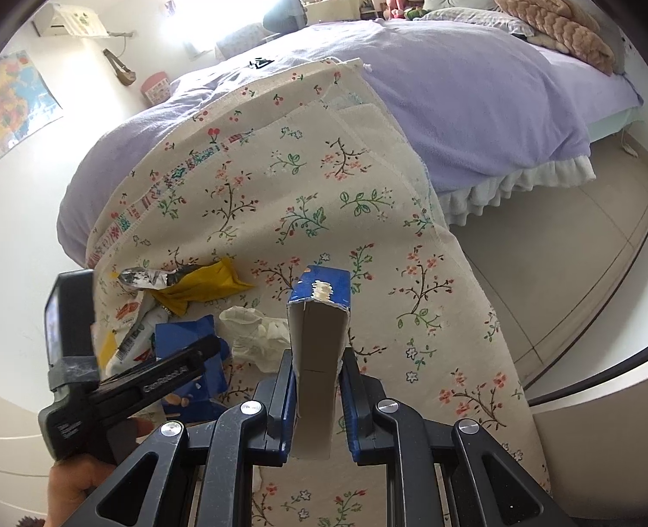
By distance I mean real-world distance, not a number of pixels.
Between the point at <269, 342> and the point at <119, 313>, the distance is 24.8 cm.
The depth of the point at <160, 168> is 22.5 cm.
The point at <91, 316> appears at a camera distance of 12.1 cm.
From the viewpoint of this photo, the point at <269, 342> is 19.4 cm away.
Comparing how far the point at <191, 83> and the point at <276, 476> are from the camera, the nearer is the point at <276, 476>.
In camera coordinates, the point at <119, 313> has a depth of 27.5 cm.
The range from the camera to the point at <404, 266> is 23.6 cm.
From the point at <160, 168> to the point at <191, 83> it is 92.9 cm.
